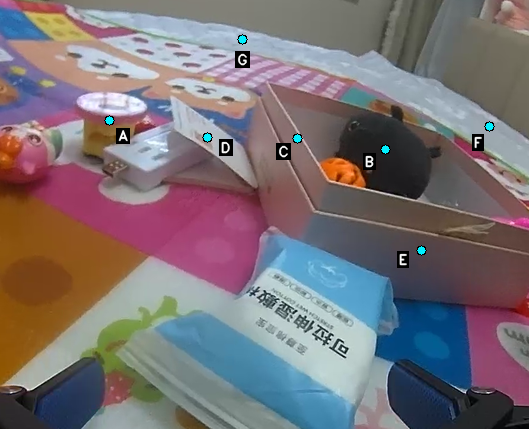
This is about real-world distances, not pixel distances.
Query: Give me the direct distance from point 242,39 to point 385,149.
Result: 82.0 centimeters
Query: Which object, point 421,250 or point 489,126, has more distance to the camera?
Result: point 489,126
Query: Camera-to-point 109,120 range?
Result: 29.9 centimeters
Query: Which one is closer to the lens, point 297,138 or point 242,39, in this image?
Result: point 297,138
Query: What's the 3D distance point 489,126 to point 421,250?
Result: 100.7 centimeters
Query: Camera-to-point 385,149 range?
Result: 35.9 centimeters
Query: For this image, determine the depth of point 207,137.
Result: 32.3 centimeters
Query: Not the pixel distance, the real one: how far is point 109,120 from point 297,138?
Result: 13.5 centimeters
